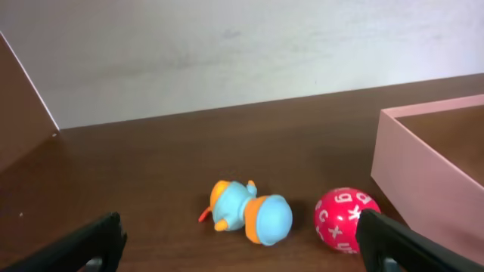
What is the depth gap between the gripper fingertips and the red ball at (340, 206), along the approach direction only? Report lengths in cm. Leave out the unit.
11.3
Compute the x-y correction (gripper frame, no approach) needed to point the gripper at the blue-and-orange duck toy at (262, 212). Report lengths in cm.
2.1 right and 11.0 down
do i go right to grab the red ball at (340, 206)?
yes
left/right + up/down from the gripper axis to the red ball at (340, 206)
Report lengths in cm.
9.5 right and 9.3 down
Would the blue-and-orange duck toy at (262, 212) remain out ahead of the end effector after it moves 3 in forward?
yes
